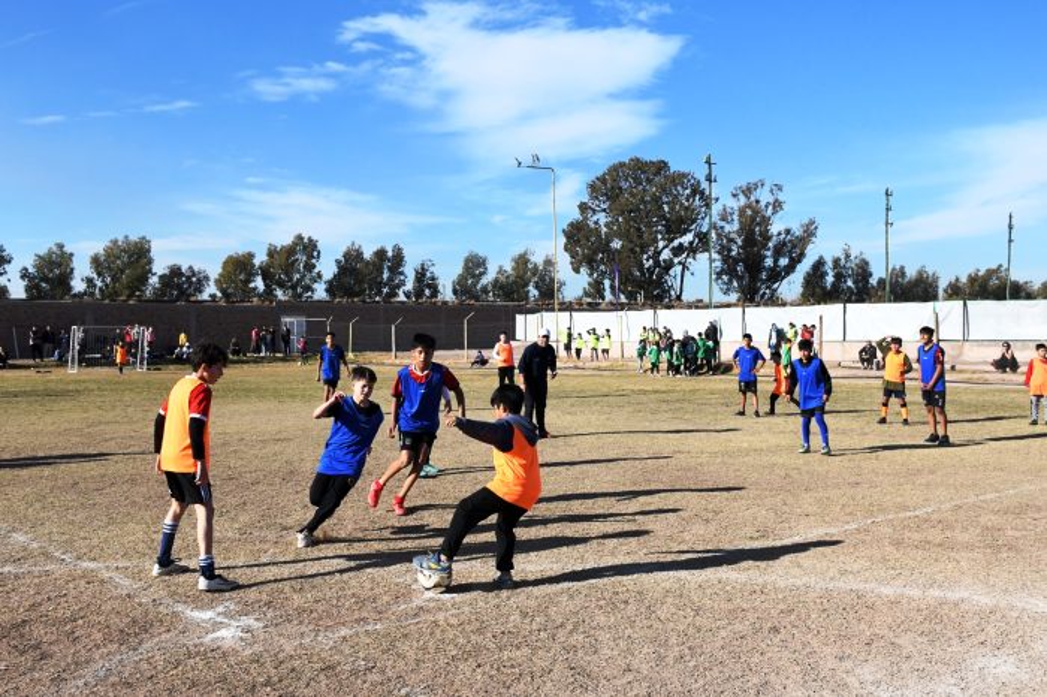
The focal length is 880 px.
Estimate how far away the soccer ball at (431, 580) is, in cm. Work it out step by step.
Edge pixels: (415, 578), (452, 582)
Actual size ≈ 25.9 cm
Size in pixels = sqrt((452 - 415)^2 + (582 - 578)^2) = 37 px
Distance = focal length * actual size / size in pixels = 880 * 25.9 / 37 = 616.0 cm
